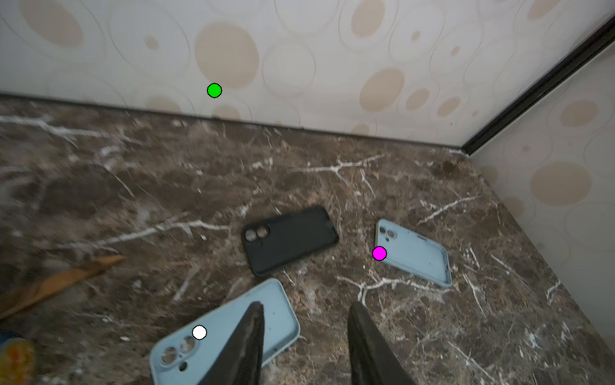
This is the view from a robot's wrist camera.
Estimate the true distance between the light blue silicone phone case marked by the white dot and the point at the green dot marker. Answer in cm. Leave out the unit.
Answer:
37.2
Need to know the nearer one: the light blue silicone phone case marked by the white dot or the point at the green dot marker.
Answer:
light blue silicone phone case marked by the white dot
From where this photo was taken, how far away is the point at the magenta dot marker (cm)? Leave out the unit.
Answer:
36.4
